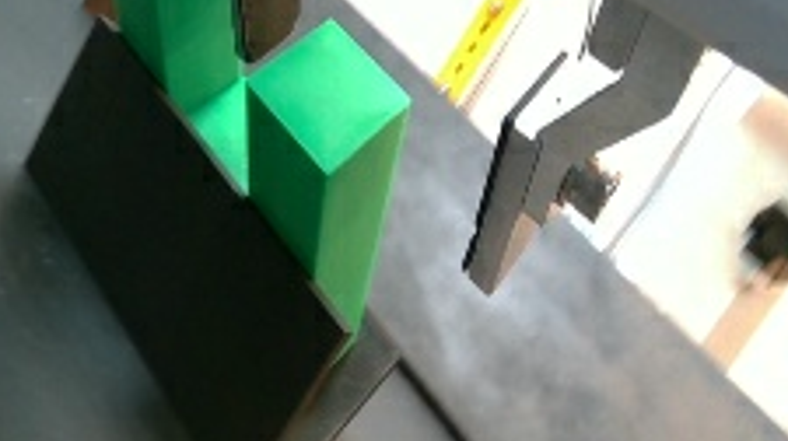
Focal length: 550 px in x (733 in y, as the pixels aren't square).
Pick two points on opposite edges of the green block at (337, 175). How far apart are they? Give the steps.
True size ≈ 3.9 cm
Edge pixels: (251, 156), (391, 187)
Apparent size = sqrt((391 - 251)^2 + (187 - 156)^2) = 143 px
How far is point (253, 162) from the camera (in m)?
0.148
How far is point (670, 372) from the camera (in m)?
0.399
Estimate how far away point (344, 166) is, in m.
0.129
